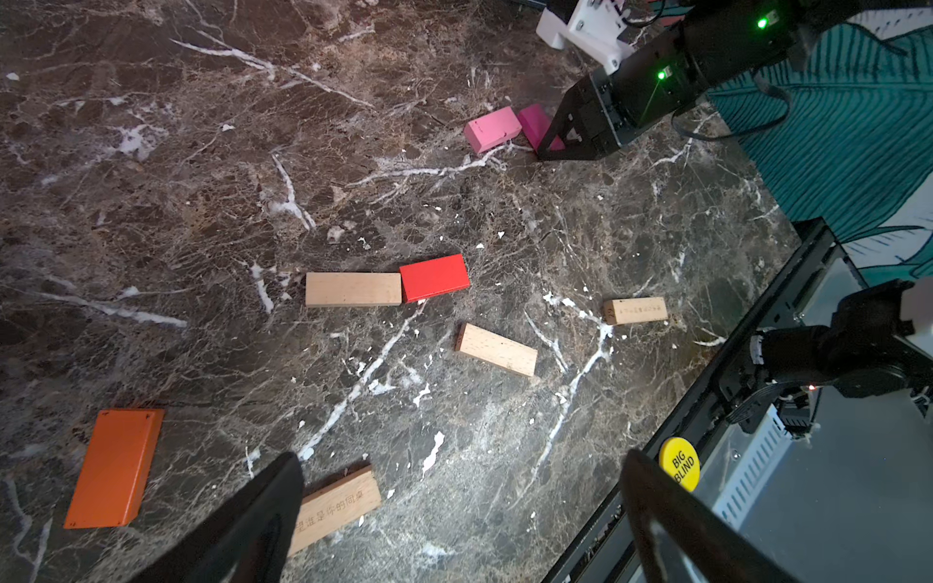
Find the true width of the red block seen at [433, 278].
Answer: Around 3.1 cm across.
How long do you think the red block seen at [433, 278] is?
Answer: Probably 6.1 cm.
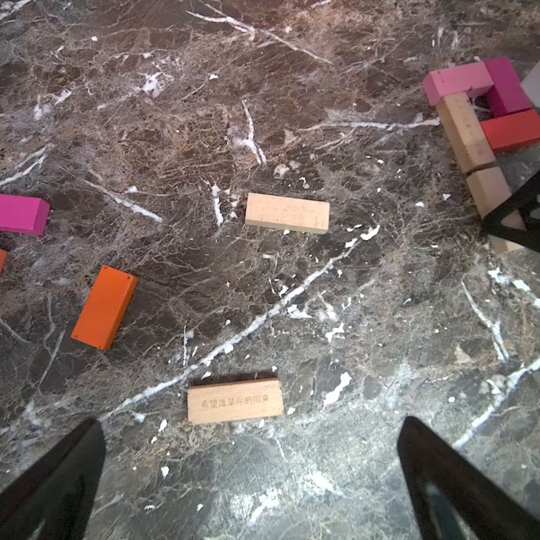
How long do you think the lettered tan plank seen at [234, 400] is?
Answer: Probably 7.5 cm.
